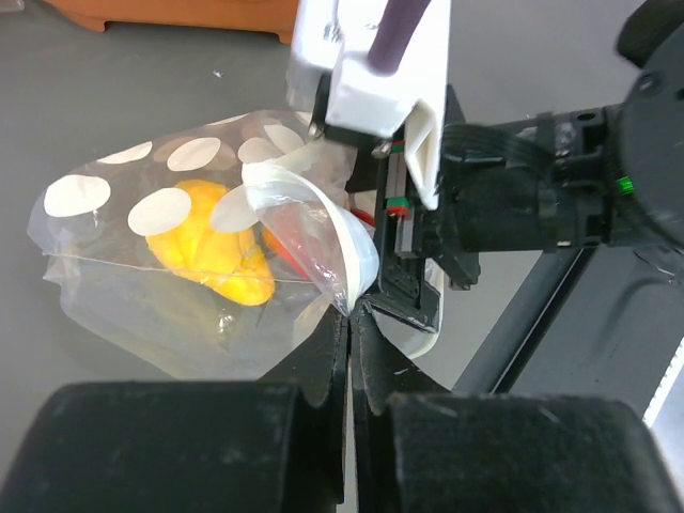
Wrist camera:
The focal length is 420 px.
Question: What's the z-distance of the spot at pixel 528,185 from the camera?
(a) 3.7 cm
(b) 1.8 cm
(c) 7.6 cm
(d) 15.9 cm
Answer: d

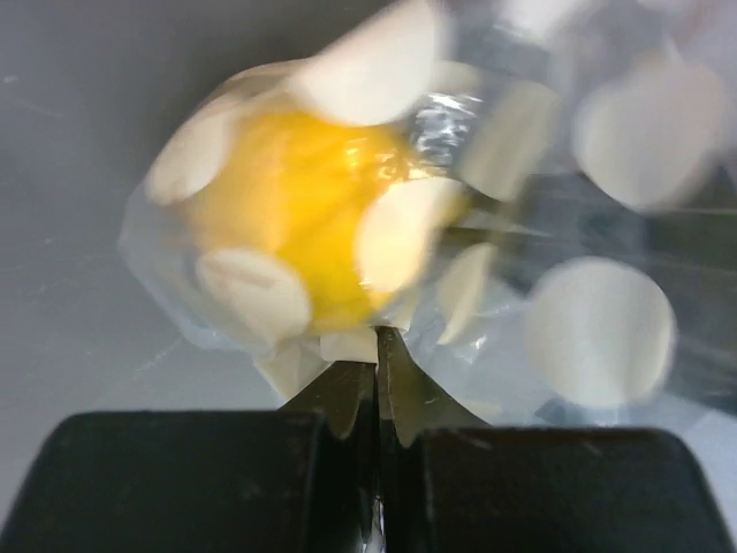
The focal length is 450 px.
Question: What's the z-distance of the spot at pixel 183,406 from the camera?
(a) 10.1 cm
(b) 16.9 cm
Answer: b

